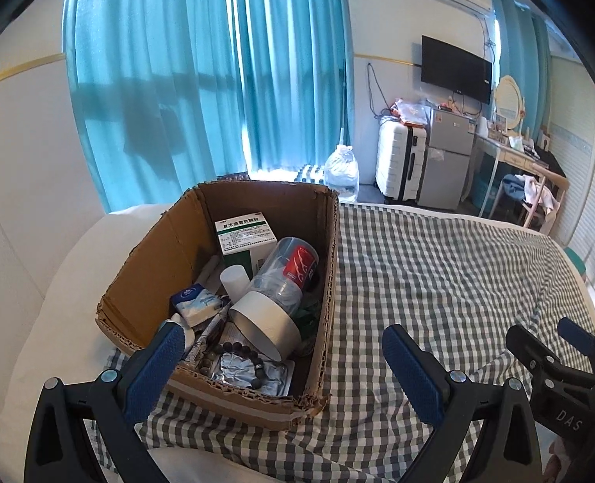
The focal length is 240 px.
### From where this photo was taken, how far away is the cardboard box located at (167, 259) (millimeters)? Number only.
301

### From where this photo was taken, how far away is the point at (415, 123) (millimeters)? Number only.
1388

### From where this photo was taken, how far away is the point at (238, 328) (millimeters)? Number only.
271

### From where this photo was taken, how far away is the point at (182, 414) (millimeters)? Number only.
212

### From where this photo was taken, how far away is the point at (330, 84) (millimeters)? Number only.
1671

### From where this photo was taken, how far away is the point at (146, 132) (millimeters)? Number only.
746

